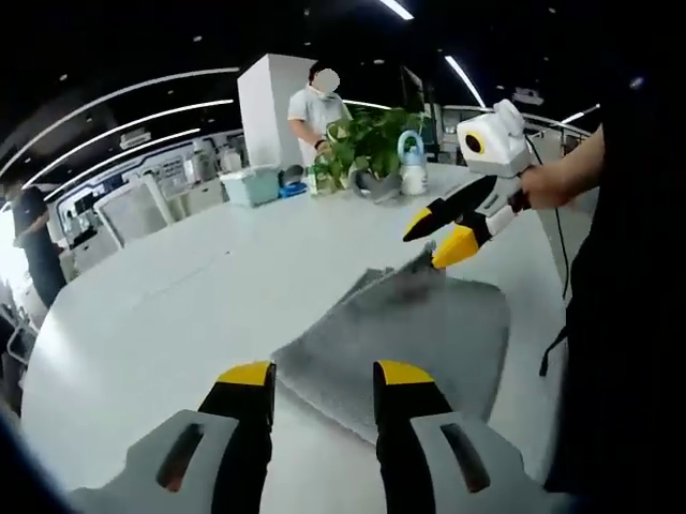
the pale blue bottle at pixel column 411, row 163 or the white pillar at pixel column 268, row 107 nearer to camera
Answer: the pale blue bottle
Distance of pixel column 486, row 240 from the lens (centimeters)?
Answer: 18.2 cm
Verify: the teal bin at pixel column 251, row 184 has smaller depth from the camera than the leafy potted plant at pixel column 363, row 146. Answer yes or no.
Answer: no
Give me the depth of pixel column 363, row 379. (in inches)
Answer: 6.6 in
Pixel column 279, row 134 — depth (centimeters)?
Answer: 284.5 cm
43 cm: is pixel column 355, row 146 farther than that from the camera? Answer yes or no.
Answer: yes
